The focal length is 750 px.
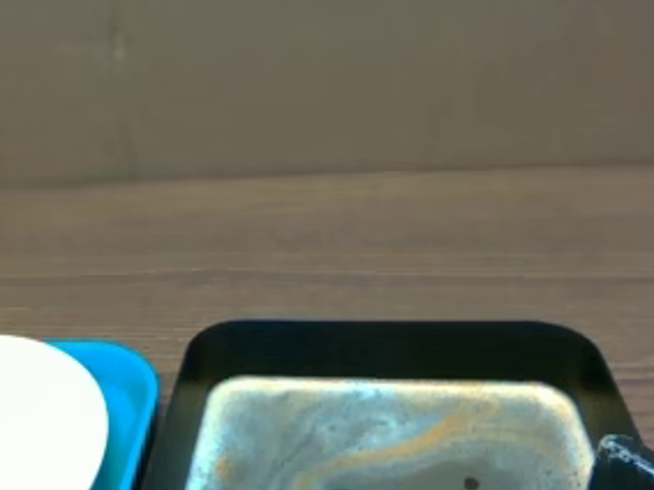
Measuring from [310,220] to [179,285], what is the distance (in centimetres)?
12.3

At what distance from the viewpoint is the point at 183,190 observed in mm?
622

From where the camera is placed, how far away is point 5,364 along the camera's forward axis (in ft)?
1.277

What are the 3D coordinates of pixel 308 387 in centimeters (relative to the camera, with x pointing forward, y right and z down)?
(38.1, -1.0, 7.0)

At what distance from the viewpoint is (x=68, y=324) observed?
45.2cm

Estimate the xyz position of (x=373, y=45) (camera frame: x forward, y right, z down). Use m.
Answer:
(0.582, 0.034, -0.155)

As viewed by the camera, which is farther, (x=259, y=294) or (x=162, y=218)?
(x=162, y=218)

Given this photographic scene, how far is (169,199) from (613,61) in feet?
1.175

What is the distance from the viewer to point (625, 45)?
58.2cm

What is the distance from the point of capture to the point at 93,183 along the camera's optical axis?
25.31 inches

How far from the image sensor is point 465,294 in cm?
47.2

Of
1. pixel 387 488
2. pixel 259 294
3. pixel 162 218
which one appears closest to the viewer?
pixel 387 488

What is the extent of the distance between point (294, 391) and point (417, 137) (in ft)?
0.997

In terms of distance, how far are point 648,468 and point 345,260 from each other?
42.3 centimetres

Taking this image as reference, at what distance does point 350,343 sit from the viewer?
381 mm

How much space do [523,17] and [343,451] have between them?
37.2 cm

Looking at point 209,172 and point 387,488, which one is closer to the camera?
point 387,488

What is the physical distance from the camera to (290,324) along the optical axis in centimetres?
38.2

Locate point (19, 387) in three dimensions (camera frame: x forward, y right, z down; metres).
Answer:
(0.382, -0.162, 0.075)

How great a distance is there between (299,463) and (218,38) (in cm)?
36.1

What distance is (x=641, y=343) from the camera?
0.427m

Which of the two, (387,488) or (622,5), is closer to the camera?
(387,488)

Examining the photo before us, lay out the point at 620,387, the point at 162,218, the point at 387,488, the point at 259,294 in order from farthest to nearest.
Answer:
the point at 162,218 → the point at 259,294 → the point at 620,387 → the point at 387,488
